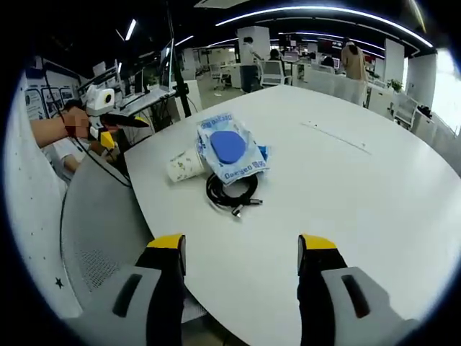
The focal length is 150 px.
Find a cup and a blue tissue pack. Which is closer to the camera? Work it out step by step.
Cup: at (186, 166), depth ≈ 31.8 cm
Blue tissue pack: at (227, 147), depth ≈ 35.1 cm
Comparison: 31.8 < 35.1
Answer: cup
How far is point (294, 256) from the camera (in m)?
0.200
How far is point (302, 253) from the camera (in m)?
0.081
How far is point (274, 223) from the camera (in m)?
0.252
